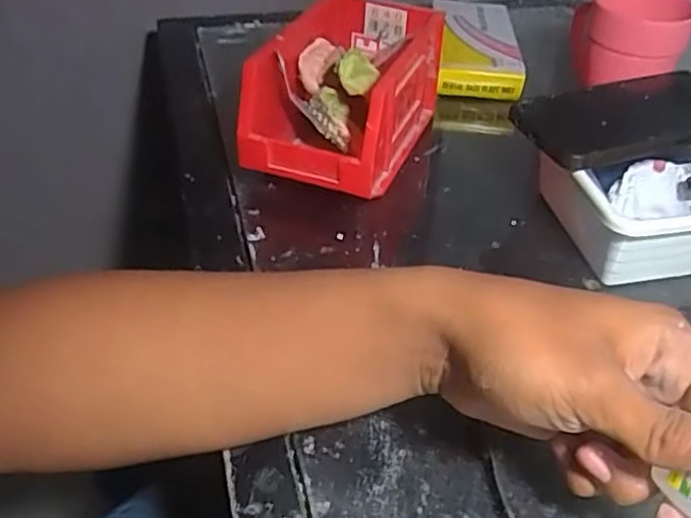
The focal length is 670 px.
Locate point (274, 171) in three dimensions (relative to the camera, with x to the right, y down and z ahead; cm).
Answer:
(-4.9, -6.0, 48.0)

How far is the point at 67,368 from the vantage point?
31.7 cm

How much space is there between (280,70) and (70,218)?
457 mm

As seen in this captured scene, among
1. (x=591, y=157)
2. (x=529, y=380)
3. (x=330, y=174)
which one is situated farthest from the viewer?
(x=330, y=174)

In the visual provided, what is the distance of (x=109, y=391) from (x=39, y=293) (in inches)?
2.53

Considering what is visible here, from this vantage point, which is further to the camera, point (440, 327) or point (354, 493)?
point (354, 493)

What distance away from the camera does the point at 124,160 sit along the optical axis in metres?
0.804

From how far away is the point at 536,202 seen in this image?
0.490 meters

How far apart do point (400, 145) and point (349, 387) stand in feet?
0.898

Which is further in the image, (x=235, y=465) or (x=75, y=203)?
(x=75, y=203)

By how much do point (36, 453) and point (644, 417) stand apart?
0.902ft

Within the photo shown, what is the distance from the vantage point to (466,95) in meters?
0.606

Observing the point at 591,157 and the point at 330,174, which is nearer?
the point at 591,157

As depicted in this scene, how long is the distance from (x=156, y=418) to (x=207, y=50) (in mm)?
457

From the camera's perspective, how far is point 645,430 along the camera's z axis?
0.769 feet

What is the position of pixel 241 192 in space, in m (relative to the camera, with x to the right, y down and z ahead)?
(-0.075, -0.047, 0.499)

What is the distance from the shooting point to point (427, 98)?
0.563m

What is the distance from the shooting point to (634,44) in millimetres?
509

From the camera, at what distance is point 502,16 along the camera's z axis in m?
0.682

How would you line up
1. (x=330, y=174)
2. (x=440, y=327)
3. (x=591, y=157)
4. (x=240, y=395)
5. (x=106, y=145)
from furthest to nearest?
(x=106, y=145), (x=330, y=174), (x=591, y=157), (x=240, y=395), (x=440, y=327)

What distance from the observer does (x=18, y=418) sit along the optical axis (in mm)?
318

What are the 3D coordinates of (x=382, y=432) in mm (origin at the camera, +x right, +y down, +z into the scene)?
(19, 90, 339)

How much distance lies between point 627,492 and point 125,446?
0.226m
